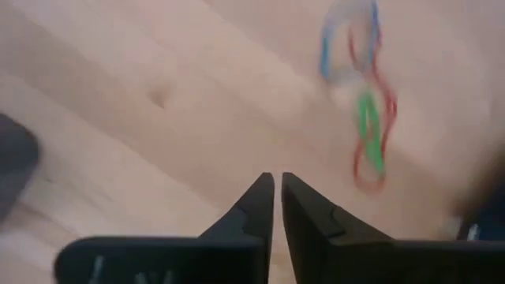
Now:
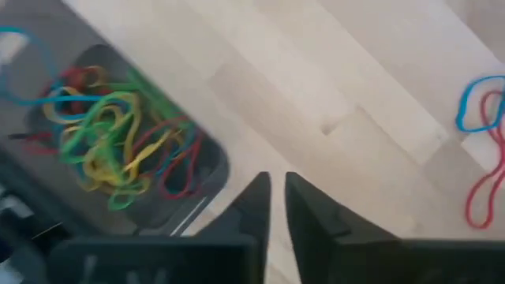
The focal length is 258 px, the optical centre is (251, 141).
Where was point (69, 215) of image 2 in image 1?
out of view
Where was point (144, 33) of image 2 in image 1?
out of view
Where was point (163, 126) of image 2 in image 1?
out of view
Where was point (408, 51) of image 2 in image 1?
out of view
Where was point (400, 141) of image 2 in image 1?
[256, 104]
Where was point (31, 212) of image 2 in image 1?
out of view
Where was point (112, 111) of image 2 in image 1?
out of view
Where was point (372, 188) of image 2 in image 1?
[231, 165]
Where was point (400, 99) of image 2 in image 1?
[248, 51]
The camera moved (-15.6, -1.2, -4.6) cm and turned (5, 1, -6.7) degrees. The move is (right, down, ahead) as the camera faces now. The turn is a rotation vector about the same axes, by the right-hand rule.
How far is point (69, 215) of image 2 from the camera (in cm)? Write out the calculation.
Same point in image 1: out of view, so can't triangulate
Depth ≈ 25.9 cm
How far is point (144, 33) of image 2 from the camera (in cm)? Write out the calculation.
Same point in image 1: out of view, so can't triangulate
Depth ≈ 25.3 cm
